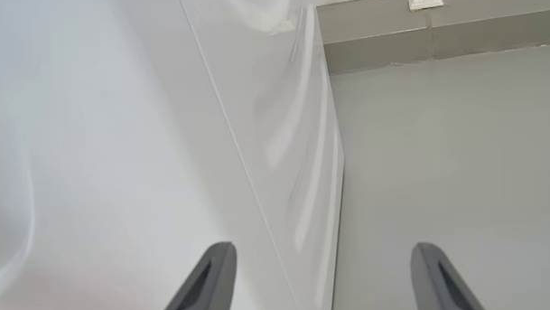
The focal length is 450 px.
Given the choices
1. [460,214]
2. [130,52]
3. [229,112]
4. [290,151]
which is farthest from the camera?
[460,214]

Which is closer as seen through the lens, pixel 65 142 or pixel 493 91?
pixel 65 142

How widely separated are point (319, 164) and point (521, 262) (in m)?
0.250

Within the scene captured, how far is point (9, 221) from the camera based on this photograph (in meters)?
0.275

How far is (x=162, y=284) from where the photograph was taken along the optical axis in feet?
0.893

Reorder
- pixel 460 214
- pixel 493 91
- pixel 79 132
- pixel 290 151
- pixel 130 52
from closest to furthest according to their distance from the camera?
pixel 130 52 < pixel 79 132 < pixel 290 151 < pixel 460 214 < pixel 493 91

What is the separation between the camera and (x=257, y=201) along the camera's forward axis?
0.283 m

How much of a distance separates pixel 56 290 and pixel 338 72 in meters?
0.706

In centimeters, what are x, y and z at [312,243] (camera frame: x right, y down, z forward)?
(3.7, 8.6, 42.6)

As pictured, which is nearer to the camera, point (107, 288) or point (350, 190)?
point (107, 288)

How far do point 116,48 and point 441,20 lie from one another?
786 millimetres

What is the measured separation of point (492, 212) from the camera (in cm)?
53.2

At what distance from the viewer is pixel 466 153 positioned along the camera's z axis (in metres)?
0.626

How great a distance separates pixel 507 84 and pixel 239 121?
2.054 feet

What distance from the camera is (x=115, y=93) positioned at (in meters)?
0.190

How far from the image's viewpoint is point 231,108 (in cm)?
25.8

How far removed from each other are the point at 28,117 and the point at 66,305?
15.7 cm

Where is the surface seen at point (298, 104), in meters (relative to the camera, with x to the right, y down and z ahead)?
(0.023, -0.047, 0.417)

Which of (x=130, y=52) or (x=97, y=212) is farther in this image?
(x=97, y=212)

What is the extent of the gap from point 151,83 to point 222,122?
6.3cm

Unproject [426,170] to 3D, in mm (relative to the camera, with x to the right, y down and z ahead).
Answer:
(218, 22, 622)

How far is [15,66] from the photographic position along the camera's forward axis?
7.58 inches

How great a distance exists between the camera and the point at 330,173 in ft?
1.810
